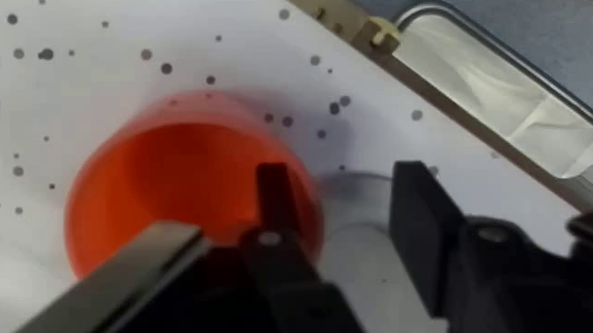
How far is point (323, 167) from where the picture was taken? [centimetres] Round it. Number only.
19
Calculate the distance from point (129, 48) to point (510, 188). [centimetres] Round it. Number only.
11
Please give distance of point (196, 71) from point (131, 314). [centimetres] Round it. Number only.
9
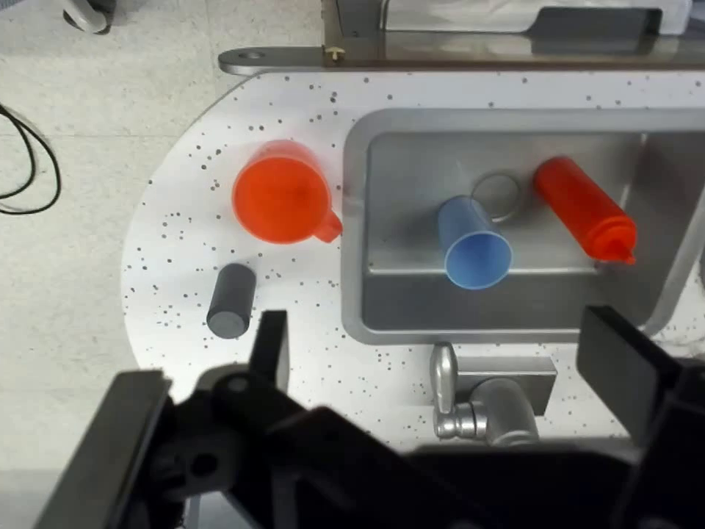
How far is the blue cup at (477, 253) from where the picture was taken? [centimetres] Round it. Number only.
39
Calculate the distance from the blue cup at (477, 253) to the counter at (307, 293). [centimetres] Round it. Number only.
13
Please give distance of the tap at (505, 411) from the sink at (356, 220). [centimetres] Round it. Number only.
18
